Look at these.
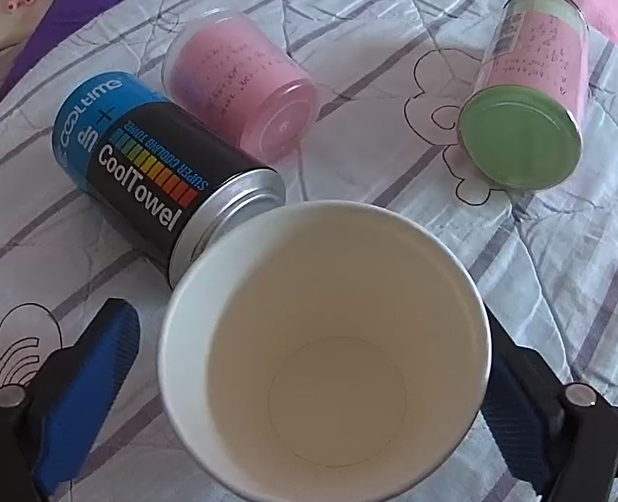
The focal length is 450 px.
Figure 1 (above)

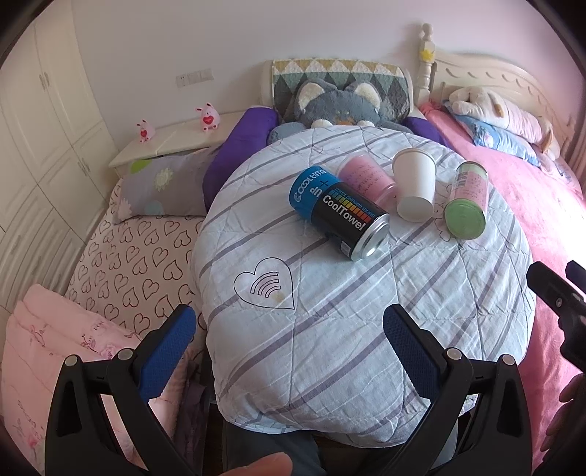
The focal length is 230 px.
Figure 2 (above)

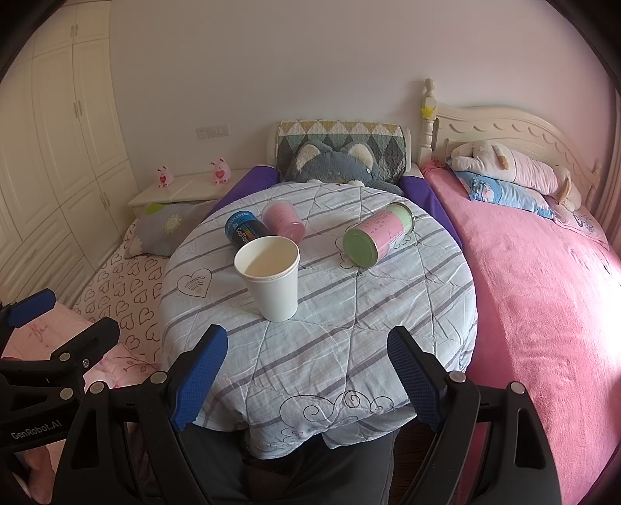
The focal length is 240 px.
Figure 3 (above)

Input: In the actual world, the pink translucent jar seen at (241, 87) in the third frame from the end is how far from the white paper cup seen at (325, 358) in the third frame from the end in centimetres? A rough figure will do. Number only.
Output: 14
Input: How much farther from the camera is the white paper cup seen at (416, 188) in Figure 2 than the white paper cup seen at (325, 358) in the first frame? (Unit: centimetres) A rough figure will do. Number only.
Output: 13
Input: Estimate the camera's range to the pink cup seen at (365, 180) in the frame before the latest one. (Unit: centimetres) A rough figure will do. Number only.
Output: 26
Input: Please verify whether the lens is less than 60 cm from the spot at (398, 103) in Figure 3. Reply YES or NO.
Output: NO.
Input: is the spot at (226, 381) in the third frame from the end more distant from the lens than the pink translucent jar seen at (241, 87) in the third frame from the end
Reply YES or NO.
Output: NO.
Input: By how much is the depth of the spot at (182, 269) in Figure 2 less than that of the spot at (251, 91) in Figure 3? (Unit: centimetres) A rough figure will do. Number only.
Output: 34
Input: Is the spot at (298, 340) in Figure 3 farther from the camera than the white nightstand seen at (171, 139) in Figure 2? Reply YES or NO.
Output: NO.
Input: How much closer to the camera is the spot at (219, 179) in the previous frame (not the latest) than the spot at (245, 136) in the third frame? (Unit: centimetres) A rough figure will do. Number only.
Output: 68
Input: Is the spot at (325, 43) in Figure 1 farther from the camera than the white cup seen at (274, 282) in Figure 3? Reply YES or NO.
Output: YES.
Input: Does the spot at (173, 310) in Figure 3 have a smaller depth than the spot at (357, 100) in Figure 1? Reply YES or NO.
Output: NO.
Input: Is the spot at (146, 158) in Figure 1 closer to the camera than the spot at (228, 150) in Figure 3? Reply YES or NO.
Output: YES.
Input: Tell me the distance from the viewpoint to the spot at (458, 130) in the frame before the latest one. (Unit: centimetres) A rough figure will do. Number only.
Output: 76
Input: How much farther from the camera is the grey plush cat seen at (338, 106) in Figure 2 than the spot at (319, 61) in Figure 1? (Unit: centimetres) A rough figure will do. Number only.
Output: 52
